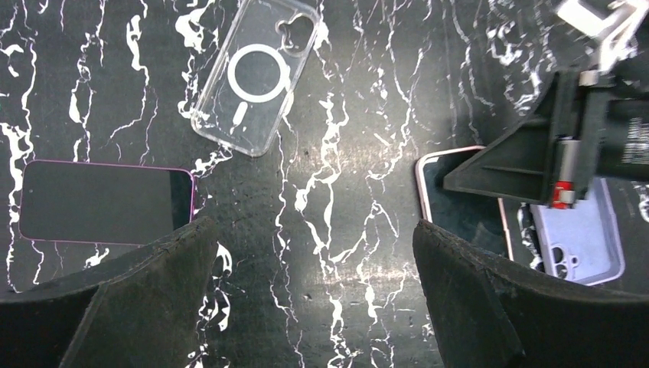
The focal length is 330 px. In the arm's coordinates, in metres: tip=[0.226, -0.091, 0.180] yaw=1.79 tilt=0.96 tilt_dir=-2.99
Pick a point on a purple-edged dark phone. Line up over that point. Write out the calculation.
Purple-edged dark phone: at (103, 201)
Spot straight below the gripper: (300, 220)
Offset right in the picture ≈ -0.180 m
Offset up in the picture ≈ 0.017 m
Picture right, in the arm's axes = (cos(yaw), sin(yaw)) = (cos(1.79), sin(1.79)) = (-0.217, 0.976)
Picture up, in the arm's axes = (-sin(yaw), cos(yaw)) = (-0.976, -0.217)
Move = offset right * picture right + offset up * picture up = -0.180 * (-0.217, 0.976) + 0.017 * (-0.976, -0.217) = (0.022, -0.179) m
Goal = tip + move = (0.226, -0.091) + (0.022, -0.179) = (0.248, -0.270) m
Distance to move = sqrt(0.022^2 + (-0.179)^2) = 0.180 m
Already lined up (within 0.02 m)? 0.180 >= 0.02, so no
